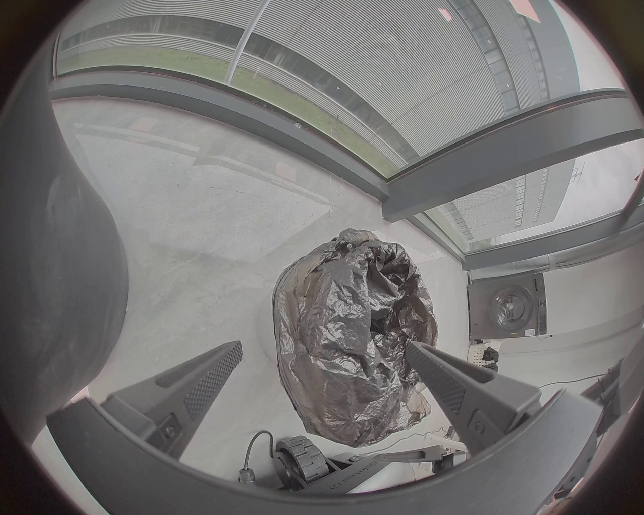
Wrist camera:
What is the depth value of the spot at pixel (233, 305)?
[A] 182 millimetres
[B] 479 millimetres
[C] 295 millimetres
C
From where this photo was taken, how far away is the spot at pixel (320, 108)?
[A] 570 millimetres
[B] 389 millimetres
[C] 837 millimetres
[D] 265 millimetres
B
Let me know the depth of the spot at pixel (224, 361).
[A] 72 millimetres
[B] 106 millimetres
A
I'd like to know the distance between the spot at pixel (428, 269) and the spot at pixel (320, 108).
[A] 863 millimetres
[B] 1294 millimetres
A
Find the distance between the spot at pixel (224, 361) and the spot at pixel (252, 412).
[A] 719 millimetres
[B] 1579 millimetres
[C] 3467 millimetres
[D] 327 millimetres
D
